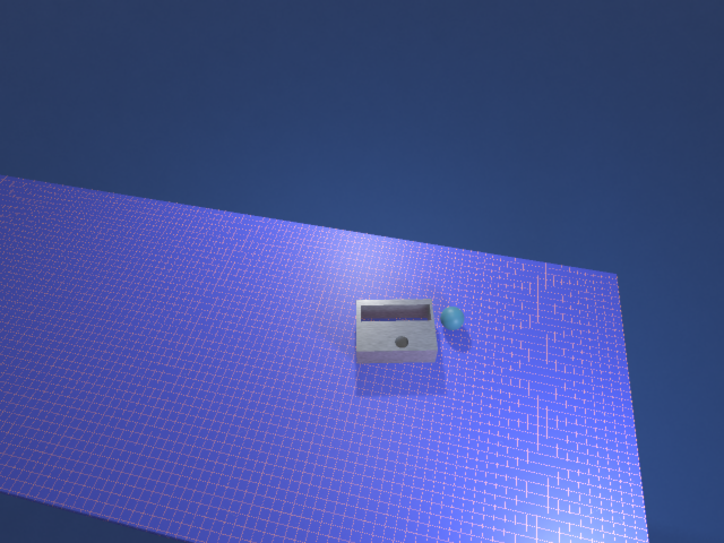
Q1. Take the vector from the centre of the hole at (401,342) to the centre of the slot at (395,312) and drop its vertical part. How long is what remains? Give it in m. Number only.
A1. 0.08

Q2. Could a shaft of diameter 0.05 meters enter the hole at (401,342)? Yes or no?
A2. no

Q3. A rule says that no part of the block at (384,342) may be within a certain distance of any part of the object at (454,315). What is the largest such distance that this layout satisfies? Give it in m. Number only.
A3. 0.02

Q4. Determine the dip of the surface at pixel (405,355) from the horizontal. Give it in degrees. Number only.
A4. 88

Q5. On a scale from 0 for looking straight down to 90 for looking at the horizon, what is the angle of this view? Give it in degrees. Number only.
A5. 38

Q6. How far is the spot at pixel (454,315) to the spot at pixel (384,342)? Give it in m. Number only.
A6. 0.18

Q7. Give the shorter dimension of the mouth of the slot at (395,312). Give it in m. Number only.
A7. 0.04

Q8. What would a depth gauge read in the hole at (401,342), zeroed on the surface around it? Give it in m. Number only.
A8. 0.05

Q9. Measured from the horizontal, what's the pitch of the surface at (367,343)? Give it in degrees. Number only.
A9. 0

